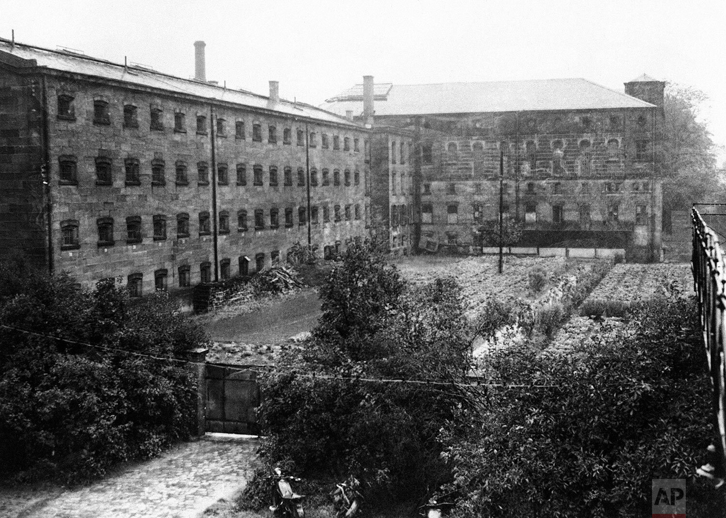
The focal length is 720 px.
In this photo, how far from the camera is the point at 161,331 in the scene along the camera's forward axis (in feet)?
61.4

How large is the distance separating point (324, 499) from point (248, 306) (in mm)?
17813

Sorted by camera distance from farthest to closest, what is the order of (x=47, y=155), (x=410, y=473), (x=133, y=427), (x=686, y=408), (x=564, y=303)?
1. (x=564, y=303)
2. (x=47, y=155)
3. (x=133, y=427)
4. (x=410, y=473)
5. (x=686, y=408)

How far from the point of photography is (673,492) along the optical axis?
10250mm

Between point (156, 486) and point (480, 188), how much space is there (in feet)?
140

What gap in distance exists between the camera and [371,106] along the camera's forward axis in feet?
180

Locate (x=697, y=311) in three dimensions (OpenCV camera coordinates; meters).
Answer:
(5.81, 0.91, 12.52)

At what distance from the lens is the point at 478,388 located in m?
15.1

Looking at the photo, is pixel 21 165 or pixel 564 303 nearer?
pixel 21 165

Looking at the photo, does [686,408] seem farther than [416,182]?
No

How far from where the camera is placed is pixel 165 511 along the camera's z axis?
1464cm

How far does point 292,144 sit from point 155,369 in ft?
76.0

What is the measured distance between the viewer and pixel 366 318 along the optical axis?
16.6 meters

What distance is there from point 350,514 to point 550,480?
445 cm

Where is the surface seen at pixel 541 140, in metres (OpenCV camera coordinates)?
(13.39, -8.87, 54.12)

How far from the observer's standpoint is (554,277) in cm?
3672

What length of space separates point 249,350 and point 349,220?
81.2ft

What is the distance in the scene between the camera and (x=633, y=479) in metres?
10.7

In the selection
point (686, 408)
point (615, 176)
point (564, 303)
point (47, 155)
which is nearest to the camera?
point (686, 408)

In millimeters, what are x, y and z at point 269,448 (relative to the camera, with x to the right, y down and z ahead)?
(-2026, 4116, 15680)

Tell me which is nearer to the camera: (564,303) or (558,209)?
(564,303)

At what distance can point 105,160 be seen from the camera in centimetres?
2644

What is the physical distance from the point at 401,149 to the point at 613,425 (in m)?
43.8
